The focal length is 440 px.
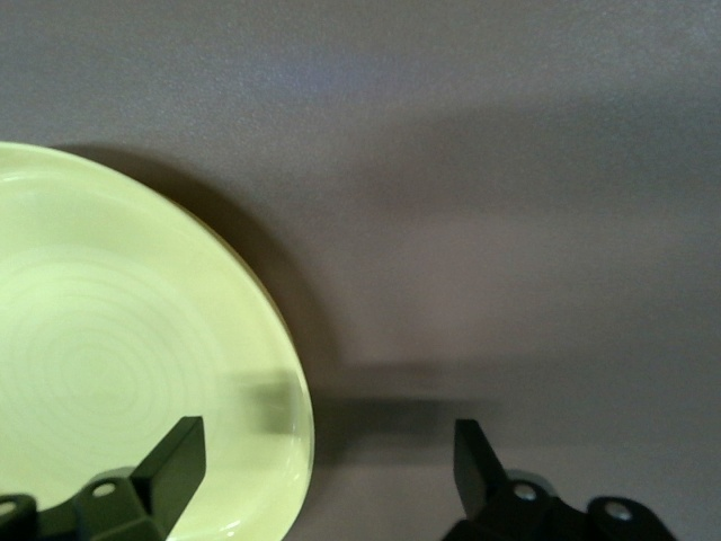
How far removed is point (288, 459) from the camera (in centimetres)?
16.0

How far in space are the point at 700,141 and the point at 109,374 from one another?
0.208 metres

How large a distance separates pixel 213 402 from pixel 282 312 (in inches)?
1.76

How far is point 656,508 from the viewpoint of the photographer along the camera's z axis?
159 mm

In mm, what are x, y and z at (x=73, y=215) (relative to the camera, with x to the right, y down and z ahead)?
(-95, -19, 142)

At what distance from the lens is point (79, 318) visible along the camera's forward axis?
157 millimetres

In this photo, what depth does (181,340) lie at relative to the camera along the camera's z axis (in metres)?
0.154

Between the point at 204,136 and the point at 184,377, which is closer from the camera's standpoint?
the point at 204,136

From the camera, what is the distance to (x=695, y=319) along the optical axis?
136mm

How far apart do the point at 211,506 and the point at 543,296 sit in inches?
6.00

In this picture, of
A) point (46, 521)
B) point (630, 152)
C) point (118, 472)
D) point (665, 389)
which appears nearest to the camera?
point (46, 521)

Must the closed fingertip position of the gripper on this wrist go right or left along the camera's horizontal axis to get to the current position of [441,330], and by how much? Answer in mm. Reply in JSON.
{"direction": "right", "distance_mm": 37}

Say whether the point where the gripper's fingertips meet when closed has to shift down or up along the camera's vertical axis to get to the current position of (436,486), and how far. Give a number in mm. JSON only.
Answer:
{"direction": "down", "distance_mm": 22}

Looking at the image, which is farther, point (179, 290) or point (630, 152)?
point (179, 290)

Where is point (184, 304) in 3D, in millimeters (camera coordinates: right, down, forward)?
(-61, 11, 149)

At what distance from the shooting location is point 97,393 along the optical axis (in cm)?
16.6

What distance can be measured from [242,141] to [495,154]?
77 mm

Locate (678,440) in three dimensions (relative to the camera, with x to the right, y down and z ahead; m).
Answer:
(0.109, 0.058, 0.149)

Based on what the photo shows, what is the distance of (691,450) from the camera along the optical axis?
0.150m

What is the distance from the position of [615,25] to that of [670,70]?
0.064 ft

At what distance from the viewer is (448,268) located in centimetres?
14.0

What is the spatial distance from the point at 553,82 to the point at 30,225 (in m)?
0.171

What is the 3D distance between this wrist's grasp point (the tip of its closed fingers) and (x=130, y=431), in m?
0.081

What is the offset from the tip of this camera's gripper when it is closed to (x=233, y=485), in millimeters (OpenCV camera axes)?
(-40, 24, 6)

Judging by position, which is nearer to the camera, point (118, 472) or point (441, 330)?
point (441, 330)

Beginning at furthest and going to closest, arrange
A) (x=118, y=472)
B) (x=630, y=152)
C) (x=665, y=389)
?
(x=118, y=472), (x=665, y=389), (x=630, y=152)

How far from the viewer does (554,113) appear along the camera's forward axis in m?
0.123
